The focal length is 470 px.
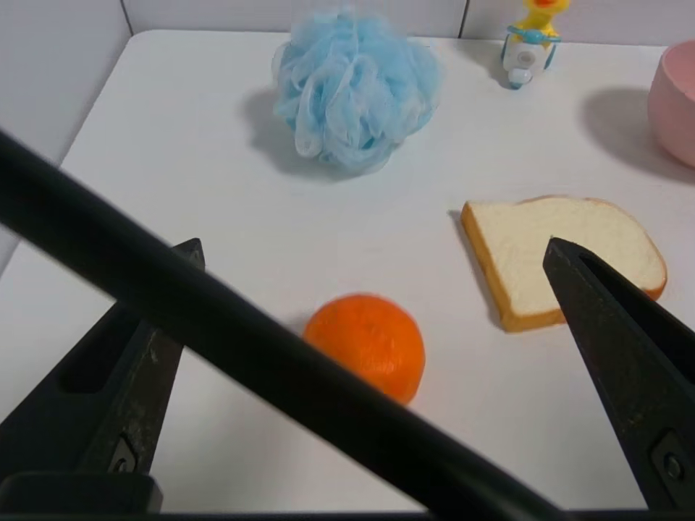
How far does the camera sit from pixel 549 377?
0.303 meters

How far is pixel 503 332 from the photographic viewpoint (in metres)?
0.323

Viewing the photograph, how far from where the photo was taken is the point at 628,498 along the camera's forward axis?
0.260m

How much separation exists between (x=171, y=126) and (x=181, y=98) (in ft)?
0.153

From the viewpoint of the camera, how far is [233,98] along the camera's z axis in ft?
1.569

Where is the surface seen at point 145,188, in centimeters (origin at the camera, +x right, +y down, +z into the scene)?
(-17.4, -6.2, 39.5)

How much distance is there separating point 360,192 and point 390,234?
2.04 inches

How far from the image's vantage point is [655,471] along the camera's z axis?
8.3 centimetres

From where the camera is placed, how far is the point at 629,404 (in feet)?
0.297

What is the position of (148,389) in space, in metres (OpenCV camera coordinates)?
(-0.036, 0.023, 0.083)

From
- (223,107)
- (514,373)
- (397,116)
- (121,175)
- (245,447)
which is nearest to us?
(245,447)

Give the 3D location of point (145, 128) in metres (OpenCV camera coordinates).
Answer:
(-0.196, -0.127, 0.445)

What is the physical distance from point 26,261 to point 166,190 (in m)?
0.118

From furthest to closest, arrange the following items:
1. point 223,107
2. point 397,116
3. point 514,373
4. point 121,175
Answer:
point 223,107
point 121,175
point 397,116
point 514,373

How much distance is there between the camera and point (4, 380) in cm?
28.6

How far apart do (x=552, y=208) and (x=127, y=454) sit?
1.186 ft

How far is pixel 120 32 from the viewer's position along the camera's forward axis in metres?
0.531

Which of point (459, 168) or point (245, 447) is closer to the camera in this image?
point (245, 447)

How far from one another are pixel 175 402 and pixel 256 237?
0.139m

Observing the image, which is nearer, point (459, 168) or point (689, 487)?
point (689, 487)

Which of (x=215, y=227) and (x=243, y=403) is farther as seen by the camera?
(x=215, y=227)

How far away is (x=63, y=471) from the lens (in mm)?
59

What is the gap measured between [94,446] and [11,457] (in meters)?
0.010
